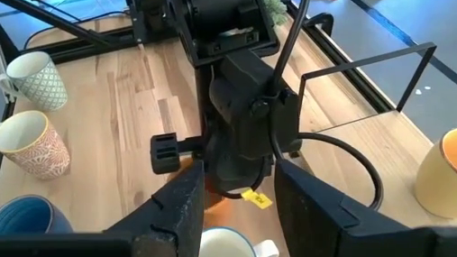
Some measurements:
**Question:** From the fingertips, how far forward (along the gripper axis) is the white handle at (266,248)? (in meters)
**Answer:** I'd say 0.164 meters.

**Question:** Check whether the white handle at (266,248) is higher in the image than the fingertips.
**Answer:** No.

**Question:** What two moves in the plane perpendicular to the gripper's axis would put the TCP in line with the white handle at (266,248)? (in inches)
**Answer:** Shift 2.0 inches to the right and 7.7 inches down.

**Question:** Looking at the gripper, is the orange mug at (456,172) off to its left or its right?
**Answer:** The answer is right.

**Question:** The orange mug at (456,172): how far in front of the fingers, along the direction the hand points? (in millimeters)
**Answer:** Looks like 182 millimeters.

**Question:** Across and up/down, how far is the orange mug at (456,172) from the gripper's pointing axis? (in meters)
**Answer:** In the tool frame, pointing the fingers straight at the orange mug at (456,172) calls for a shift of 0.255 meters to the right and 0.107 meters down.

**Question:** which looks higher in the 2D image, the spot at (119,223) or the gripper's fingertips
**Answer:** In the 2D image, the gripper's fingertips appear higher than the spot at (119,223).

